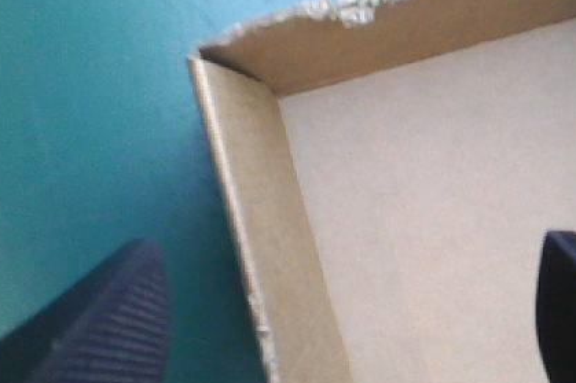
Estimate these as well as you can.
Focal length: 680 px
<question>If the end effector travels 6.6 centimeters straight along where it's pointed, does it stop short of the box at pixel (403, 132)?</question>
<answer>Yes</answer>
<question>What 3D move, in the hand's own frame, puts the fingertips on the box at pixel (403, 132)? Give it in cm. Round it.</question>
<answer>2 centimeters right, 4 centimeters down, 16 centimeters forward</answer>
